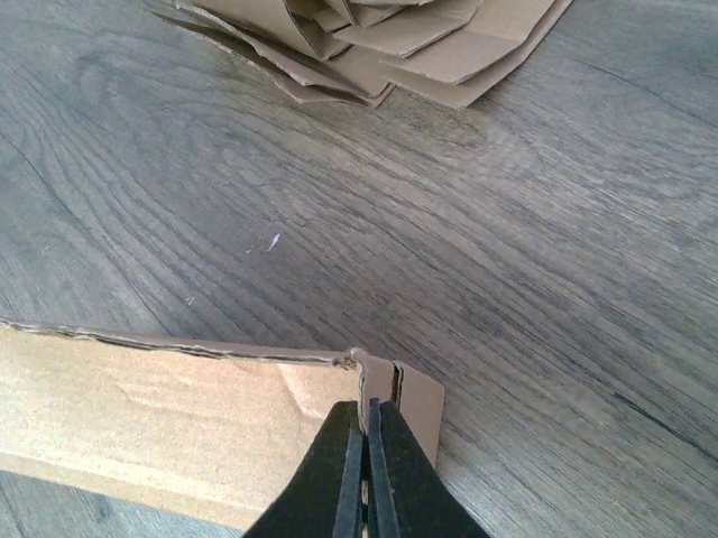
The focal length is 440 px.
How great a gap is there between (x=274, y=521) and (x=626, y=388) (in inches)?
7.05

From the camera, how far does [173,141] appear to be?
318mm

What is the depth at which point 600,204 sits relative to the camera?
210 mm

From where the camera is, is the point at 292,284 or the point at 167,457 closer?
the point at 167,457

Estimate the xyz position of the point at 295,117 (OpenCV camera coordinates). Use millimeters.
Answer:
(-41, -101, 289)

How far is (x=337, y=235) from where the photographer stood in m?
0.249

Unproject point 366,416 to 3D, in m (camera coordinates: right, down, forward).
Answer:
(0.002, 0.028, 0.083)

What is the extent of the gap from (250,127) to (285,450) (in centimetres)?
24.5

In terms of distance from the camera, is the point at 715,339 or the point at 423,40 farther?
the point at 423,40

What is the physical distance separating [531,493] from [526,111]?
0.190 meters

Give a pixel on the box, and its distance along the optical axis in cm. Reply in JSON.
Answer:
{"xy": [157, 432], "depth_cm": 11.9}

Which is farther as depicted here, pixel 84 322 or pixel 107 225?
pixel 107 225

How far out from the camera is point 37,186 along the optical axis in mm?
350

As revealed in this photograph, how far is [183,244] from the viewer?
282mm

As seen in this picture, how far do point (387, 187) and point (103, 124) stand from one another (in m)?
0.254

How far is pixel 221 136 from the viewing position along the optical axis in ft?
1.000

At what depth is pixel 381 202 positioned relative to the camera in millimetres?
248

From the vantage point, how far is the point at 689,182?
0.658 feet
